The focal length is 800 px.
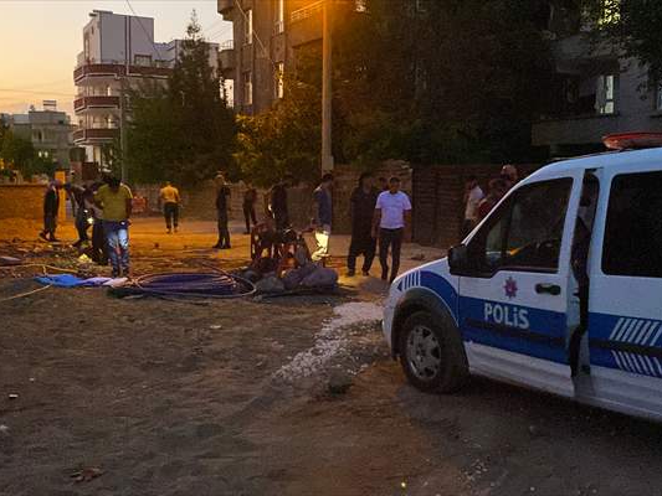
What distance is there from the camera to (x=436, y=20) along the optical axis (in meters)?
21.7

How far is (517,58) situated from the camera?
80.2 feet

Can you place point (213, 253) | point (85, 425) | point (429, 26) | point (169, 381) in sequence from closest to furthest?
1. point (85, 425)
2. point (169, 381)
3. point (213, 253)
4. point (429, 26)

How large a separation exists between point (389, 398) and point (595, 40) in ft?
42.5

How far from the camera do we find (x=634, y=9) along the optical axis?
1241 cm

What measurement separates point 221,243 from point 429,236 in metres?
4.81

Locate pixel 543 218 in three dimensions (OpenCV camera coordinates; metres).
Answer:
(1.43, -0.20, 5.35)

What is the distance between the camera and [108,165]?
206ft

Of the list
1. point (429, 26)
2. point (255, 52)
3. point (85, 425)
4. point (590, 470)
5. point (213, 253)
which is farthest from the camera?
point (255, 52)

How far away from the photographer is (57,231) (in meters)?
24.8

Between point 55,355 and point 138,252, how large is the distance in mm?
10289

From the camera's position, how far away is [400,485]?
447 centimetres

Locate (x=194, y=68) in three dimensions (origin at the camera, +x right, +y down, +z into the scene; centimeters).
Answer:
(-614, -807, 3616)

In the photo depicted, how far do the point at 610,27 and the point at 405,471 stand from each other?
39.6 feet

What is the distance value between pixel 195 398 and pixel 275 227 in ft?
19.6

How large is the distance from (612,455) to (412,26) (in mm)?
18384

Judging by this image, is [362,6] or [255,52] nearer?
[362,6]

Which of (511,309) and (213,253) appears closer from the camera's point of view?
(511,309)

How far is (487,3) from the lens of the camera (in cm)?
2252

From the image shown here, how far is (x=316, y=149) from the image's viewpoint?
23.4 meters

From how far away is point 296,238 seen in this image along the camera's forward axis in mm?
11707

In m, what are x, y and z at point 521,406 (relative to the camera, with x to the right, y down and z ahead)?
(1.38, 1.15, 5.77)

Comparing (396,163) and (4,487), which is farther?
(396,163)
